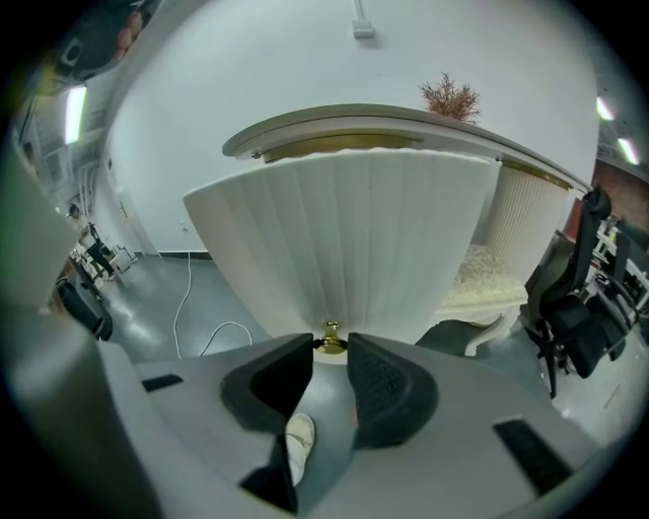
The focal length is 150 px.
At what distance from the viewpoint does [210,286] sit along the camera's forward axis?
99.6 cm

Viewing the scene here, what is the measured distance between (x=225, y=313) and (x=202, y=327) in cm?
17.8

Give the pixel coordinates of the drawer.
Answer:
[346, 243]

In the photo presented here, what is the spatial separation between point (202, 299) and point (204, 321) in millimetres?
214

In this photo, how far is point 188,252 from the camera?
1334mm

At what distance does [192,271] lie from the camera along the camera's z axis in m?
1.149

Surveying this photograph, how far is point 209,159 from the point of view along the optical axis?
2.500ft

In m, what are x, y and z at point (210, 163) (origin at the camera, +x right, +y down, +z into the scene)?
(-0.806, -0.642, 0.778)

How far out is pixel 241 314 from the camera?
0.812m

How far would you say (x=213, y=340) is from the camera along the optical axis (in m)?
0.677

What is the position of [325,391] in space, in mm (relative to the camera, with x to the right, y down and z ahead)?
(-19, 536, 498)

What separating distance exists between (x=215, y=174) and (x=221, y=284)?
0.793 m

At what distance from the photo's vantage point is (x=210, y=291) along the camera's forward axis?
0.958 meters

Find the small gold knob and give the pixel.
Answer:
(330, 335)

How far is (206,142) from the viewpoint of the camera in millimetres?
693

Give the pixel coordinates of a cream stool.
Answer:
[488,275]
